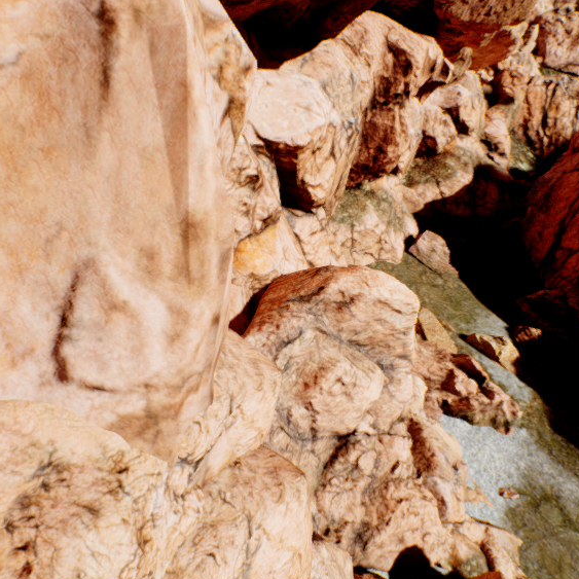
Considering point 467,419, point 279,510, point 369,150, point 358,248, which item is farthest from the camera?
point 358,248

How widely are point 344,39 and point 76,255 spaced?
597 inches

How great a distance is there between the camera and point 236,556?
3.66 meters

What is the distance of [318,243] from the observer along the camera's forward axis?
1315 centimetres

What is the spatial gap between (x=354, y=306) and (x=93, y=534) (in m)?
6.80

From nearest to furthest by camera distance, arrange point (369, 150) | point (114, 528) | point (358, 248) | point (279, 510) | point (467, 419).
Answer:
point (114, 528)
point (279, 510)
point (467, 419)
point (369, 150)
point (358, 248)

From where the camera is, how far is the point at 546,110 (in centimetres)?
3618

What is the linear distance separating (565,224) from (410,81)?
14.7m

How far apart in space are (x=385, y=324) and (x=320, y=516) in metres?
4.94

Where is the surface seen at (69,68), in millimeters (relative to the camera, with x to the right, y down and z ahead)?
(-1821, -1835, 2699)

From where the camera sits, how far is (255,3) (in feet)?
30.6

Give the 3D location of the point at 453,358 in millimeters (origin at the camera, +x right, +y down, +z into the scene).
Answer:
(6980, 2918, 14008)

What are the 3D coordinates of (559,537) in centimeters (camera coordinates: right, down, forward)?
(860, 786, 1057)

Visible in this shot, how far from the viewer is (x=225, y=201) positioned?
3.03 m

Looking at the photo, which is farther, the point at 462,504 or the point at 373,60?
the point at 373,60

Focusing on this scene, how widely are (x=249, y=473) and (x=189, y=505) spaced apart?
88 centimetres

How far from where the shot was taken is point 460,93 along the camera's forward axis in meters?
28.2

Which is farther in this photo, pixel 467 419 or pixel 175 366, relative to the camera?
pixel 467 419

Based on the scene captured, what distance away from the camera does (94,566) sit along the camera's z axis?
2.53 metres

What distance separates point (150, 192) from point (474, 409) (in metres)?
14.1

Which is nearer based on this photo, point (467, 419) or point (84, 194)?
point (84, 194)

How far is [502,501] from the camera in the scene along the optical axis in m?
11.2

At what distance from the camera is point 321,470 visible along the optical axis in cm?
875
